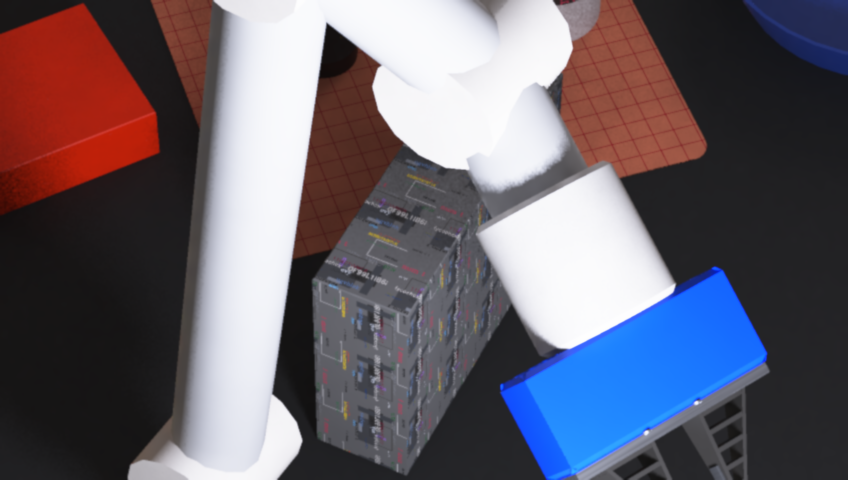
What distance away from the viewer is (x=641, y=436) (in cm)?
140.5

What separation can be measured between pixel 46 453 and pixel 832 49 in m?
0.60

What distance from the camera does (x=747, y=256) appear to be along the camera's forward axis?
1946 millimetres

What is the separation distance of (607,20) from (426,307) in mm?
420

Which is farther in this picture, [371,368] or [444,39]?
[371,368]

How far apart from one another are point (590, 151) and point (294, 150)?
62.9 cm

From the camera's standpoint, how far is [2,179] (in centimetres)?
193.7

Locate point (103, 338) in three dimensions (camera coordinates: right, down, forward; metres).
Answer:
(-0.208, 0.064, 1.897)

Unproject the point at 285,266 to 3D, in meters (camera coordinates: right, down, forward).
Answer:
(-0.070, 0.013, 1.486)

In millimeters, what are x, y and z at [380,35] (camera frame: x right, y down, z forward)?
(-20, -94, 1341)

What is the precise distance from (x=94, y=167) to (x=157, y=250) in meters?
0.08

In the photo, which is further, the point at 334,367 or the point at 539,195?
the point at 334,367

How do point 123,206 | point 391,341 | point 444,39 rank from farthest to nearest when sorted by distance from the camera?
point 123,206, point 391,341, point 444,39

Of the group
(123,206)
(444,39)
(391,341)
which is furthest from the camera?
(123,206)

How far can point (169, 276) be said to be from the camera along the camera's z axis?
76.01 inches

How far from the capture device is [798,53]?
80.82 inches

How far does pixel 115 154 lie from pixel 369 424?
0.30m

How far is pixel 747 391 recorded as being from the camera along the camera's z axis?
1875 mm

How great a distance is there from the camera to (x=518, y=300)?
141.2 centimetres

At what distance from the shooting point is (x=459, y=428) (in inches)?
73.00

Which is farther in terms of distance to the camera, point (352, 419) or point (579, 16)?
point (579, 16)

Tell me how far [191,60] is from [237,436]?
0.52 m

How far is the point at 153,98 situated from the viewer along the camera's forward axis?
6.665ft
